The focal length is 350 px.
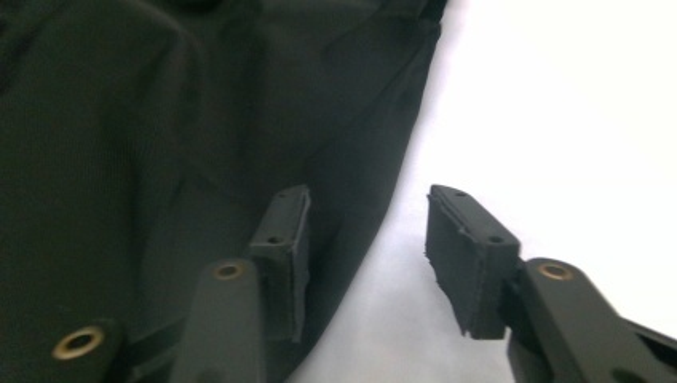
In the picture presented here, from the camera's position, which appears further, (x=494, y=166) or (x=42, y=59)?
(x=42, y=59)

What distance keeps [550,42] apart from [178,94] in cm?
19.1

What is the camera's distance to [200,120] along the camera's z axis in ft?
0.531

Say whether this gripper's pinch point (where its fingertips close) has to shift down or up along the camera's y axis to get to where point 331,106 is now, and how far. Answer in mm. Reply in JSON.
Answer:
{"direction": "up", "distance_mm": 45}

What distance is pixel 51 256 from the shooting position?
0.131m

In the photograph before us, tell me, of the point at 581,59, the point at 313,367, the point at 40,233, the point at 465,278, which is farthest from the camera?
the point at 581,59

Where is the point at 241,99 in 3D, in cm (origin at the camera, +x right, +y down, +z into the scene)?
(-4.6, -4.4, 16.5)

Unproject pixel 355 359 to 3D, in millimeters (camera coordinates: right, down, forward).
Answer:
(7, 63, 130)

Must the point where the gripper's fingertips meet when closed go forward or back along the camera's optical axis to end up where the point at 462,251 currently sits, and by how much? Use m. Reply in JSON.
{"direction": "back", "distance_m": 0.033}

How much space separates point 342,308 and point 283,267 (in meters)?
0.062

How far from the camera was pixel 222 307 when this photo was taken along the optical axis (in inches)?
2.32

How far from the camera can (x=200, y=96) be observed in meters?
0.168

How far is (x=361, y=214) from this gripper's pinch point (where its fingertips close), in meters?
0.020

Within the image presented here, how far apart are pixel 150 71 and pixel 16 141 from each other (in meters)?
0.072

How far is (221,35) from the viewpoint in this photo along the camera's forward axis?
0.185 m

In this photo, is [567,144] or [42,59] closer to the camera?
[567,144]

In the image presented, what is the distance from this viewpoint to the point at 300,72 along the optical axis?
166mm

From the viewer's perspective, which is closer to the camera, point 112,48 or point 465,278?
point 465,278

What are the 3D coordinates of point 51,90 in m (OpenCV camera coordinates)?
(-0.148, -0.052, 0.178)

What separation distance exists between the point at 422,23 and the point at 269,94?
92 millimetres

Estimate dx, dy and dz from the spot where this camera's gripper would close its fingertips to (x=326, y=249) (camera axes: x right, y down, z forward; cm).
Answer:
(-1.3, 1.5, 1.5)

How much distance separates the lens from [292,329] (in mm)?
75

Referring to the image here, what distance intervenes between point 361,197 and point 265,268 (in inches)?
2.72

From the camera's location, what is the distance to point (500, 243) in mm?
69

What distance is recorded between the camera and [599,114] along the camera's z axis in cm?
15.7

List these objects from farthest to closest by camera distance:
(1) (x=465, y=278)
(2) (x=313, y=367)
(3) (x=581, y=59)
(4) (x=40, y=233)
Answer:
(3) (x=581, y=59) → (4) (x=40, y=233) → (2) (x=313, y=367) → (1) (x=465, y=278)

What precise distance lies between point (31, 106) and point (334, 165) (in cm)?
16.1
